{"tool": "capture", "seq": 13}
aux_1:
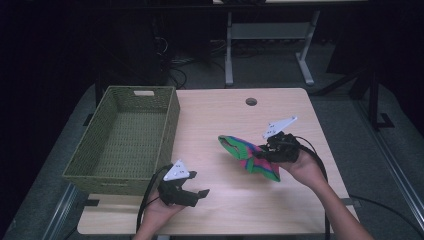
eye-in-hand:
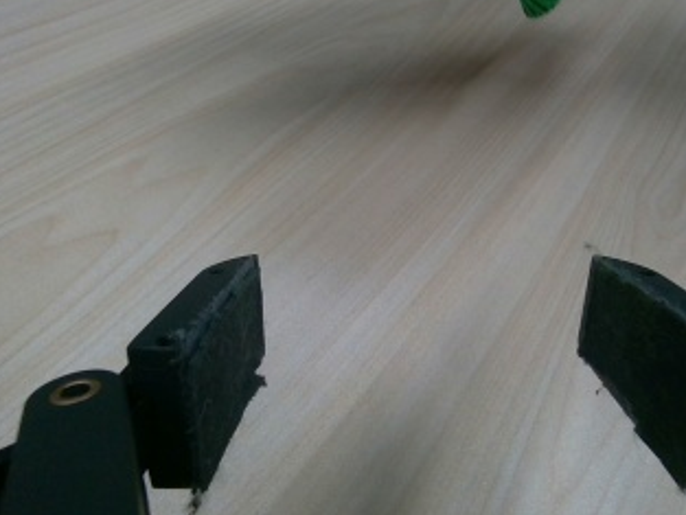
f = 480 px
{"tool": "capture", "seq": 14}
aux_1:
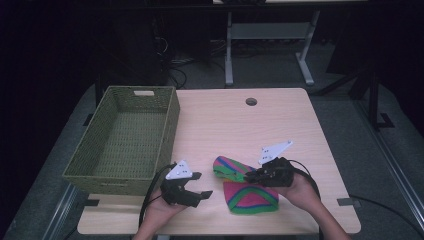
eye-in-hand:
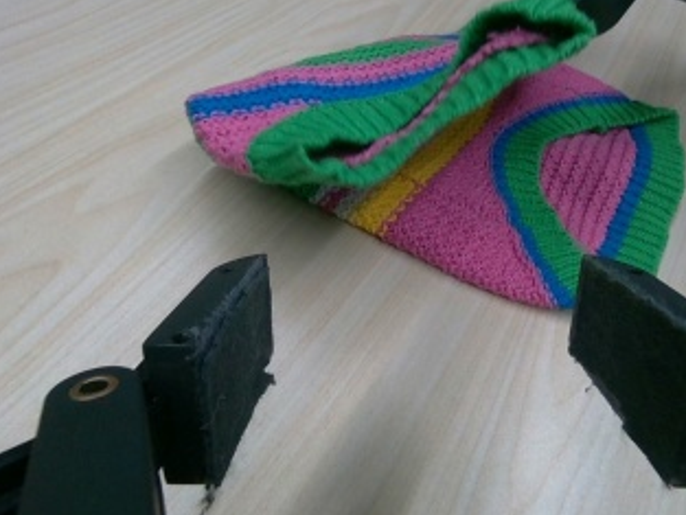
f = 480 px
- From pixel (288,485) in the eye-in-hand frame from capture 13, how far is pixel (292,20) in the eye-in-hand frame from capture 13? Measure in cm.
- ~23.5 centimetres
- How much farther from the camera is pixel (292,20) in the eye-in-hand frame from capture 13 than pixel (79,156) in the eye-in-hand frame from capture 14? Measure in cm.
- 6.4 centimetres
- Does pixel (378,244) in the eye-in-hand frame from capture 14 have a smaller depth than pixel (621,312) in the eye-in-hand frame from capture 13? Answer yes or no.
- No
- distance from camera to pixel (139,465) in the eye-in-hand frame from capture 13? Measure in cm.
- ~5.7 centimetres
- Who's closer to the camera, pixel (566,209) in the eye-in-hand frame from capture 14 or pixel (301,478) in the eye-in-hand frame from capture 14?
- Pixel (301,478) in the eye-in-hand frame from capture 14
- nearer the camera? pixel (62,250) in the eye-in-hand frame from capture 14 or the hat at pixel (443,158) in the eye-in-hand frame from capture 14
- Pixel (62,250) in the eye-in-hand frame from capture 14
